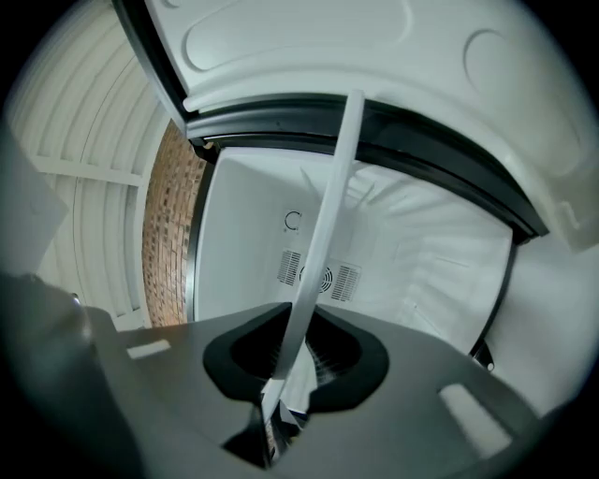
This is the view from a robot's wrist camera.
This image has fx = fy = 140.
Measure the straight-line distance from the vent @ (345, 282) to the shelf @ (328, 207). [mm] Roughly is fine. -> approximately 292 millimeters
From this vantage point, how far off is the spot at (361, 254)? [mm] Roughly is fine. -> approximately 313 millimeters
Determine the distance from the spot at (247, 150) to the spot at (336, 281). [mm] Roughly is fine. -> approximately 313 millimeters
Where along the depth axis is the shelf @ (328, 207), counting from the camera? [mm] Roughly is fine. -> approximately 75 millimeters
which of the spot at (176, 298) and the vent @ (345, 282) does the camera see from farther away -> the spot at (176, 298)
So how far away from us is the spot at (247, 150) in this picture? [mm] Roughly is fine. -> approximately 144 millimeters
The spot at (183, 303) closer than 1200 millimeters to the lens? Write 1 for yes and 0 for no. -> 1
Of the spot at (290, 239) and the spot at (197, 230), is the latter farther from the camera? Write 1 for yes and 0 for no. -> 0
